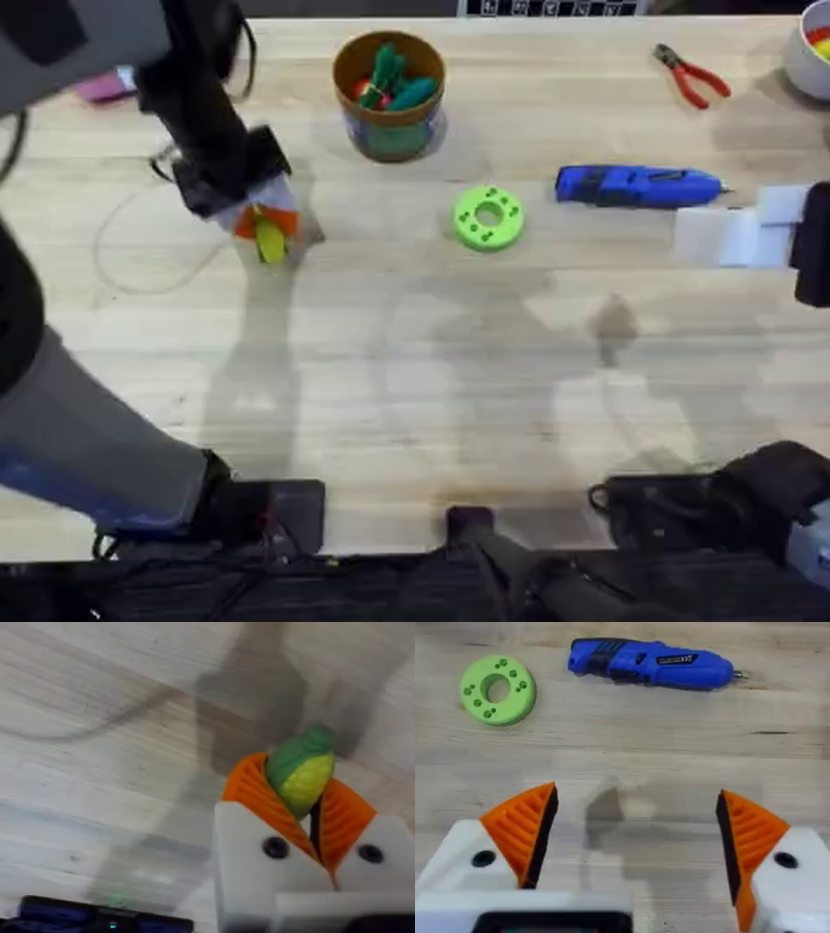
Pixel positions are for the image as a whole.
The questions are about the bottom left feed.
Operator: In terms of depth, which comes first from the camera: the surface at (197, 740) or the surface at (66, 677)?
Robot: The surface at (66, 677)
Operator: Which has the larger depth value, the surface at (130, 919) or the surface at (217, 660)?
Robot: The surface at (130, 919)
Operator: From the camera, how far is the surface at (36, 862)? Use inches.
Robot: 11.3 in
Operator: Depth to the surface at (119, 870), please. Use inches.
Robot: 11.8 in
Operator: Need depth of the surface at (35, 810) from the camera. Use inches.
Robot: 9.8 in
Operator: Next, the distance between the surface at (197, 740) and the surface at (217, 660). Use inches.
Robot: 2.1 in
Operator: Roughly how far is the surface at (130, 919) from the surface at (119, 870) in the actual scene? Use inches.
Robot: 3.0 in
